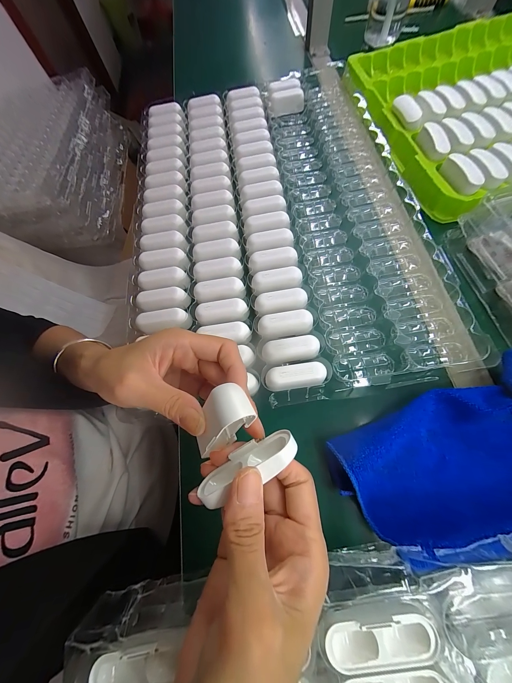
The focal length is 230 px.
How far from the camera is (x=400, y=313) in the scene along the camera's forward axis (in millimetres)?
273

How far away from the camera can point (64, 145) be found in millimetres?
649

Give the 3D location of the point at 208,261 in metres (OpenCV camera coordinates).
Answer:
(-0.062, -0.104, 0.298)

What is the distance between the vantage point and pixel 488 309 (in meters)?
0.273

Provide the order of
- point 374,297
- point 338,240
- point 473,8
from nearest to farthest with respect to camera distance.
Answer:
point 374,297 < point 338,240 < point 473,8

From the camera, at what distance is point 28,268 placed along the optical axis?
0.605 m

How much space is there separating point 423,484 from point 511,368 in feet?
0.448

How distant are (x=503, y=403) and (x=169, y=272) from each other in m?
0.371

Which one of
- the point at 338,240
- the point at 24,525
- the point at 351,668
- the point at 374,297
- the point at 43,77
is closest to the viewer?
the point at 351,668

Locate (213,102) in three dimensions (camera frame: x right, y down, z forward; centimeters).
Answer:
(-7.9, -44.5, 42.5)

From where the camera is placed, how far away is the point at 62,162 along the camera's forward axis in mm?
616

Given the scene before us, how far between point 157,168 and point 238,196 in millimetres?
158

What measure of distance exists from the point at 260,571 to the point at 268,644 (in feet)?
0.066

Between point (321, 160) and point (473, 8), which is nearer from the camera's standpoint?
point (321, 160)

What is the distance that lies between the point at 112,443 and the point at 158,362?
0.646ft

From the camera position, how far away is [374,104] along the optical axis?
0.381 metres

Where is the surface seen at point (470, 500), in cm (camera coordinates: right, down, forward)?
(18.7, 13.8, 19.9)

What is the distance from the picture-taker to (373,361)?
0.847 ft

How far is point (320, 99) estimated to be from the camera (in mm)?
430

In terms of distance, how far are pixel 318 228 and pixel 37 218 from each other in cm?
82.2

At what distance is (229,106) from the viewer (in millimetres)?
417

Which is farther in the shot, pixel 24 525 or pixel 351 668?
pixel 24 525

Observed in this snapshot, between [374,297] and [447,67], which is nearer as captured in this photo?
[374,297]
